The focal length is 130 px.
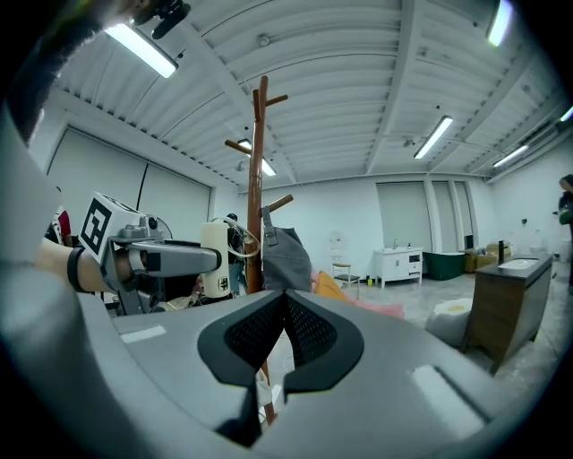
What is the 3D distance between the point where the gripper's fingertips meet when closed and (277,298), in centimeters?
1.0

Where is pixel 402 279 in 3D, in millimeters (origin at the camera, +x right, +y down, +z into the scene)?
(2559, 1219, 2323)

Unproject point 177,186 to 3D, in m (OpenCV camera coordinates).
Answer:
(-2.457, -0.840, 2.505)

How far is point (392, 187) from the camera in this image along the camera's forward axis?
295.1 cm

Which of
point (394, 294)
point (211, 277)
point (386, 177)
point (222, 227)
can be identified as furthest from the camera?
point (386, 177)

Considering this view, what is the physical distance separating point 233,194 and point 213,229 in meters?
4.321

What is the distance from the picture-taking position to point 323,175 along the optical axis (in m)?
3.431

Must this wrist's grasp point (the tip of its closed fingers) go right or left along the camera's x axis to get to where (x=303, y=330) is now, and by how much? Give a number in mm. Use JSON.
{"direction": "right", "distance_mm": 18}

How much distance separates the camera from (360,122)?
5.692ft

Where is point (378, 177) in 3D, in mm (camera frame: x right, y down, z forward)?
(2420, -1245, 3067)

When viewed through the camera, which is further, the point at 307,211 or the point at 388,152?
the point at 307,211

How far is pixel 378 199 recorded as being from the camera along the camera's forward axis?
3.008m

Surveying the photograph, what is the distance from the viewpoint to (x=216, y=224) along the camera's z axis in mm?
154

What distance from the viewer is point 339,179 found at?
3.389m

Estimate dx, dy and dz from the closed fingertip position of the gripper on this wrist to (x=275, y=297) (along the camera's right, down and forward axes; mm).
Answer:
(-2, 4, -9)

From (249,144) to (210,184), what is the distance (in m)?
1.989

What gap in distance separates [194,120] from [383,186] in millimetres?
4319

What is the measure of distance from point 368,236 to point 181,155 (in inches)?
184.42

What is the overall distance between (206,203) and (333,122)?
344.1 cm

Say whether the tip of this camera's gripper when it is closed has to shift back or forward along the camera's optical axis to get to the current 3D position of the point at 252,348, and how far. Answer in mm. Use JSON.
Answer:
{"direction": "back", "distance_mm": 40}

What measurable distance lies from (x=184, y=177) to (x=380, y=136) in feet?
13.562

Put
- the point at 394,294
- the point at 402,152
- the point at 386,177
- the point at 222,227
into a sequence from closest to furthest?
the point at 222,227
the point at 394,294
the point at 402,152
the point at 386,177

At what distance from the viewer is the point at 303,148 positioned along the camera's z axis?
2.511 meters

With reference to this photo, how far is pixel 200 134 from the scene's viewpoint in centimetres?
191.8

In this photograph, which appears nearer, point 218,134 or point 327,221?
point 218,134

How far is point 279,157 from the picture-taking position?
8.493 ft

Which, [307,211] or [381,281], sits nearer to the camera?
[381,281]
